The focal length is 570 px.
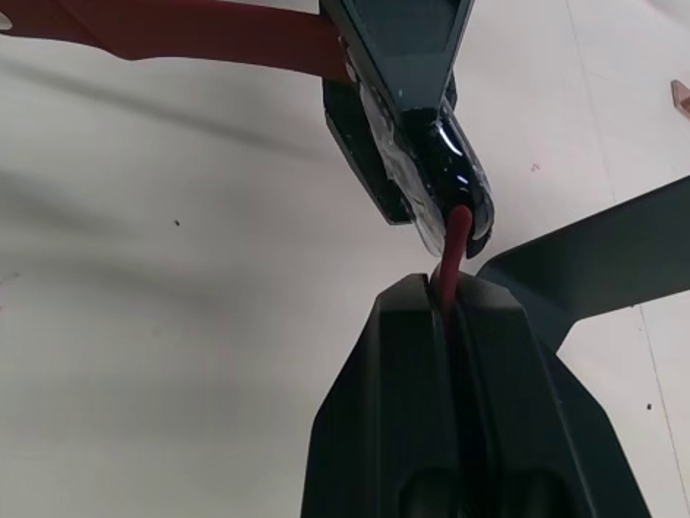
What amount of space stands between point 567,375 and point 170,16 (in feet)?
0.27

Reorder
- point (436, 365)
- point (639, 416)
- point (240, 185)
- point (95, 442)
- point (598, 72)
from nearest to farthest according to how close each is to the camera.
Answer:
point (436, 365)
point (95, 442)
point (240, 185)
point (639, 416)
point (598, 72)

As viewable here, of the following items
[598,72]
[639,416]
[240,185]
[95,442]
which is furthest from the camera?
[598,72]

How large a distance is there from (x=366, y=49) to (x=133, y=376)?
0.350 ft

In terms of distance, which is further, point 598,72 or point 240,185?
point 598,72

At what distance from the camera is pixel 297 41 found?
0.09 metres

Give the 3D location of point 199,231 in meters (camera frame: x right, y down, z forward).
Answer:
(-0.043, -0.008, 0.172)

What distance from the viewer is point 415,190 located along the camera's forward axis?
9.2 cm

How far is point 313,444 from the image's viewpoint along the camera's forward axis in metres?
0.07

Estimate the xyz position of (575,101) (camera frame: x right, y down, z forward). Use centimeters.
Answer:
(13.2, -9.0, 32.1)

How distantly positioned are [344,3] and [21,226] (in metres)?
0.11

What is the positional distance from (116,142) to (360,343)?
0.399 ft

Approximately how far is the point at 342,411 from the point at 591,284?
156 millimetres

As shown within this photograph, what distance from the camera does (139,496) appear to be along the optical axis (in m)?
0.14

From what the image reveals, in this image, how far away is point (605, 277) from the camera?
191 millimetres

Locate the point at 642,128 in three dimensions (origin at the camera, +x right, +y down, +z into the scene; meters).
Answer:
(0.191, -0.084, 0.357)

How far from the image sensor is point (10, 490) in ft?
0.42

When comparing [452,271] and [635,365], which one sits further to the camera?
[635,365]

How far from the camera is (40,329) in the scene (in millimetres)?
143

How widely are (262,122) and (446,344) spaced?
5.63 inches

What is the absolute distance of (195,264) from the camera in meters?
0.17

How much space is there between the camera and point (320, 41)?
88 mm

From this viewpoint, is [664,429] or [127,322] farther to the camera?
[664,429]
